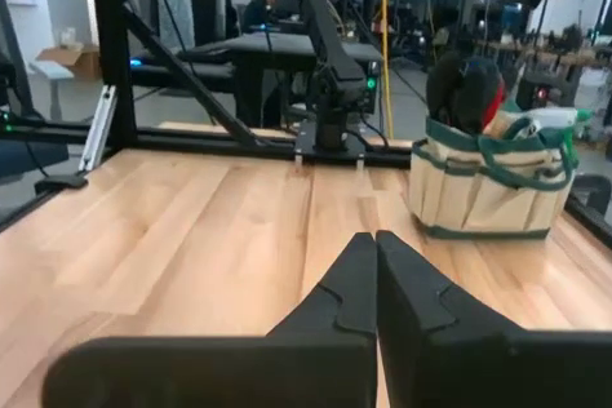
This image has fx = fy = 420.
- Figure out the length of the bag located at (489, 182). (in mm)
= 193
